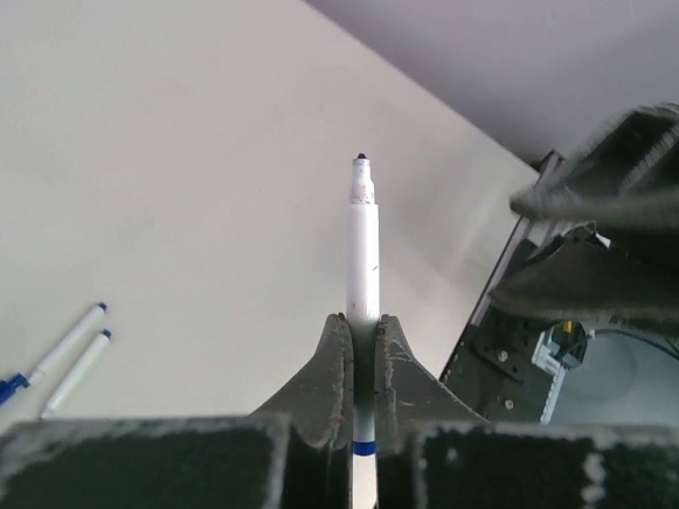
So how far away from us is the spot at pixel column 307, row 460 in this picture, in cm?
4.4cm from the camera.
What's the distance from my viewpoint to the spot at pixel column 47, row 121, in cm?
The spot at pixel column 47, row 121 sits about 53.8cm away.
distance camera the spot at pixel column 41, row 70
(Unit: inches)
Its depth is about 22.3in.
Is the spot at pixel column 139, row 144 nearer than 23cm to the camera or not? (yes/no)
no
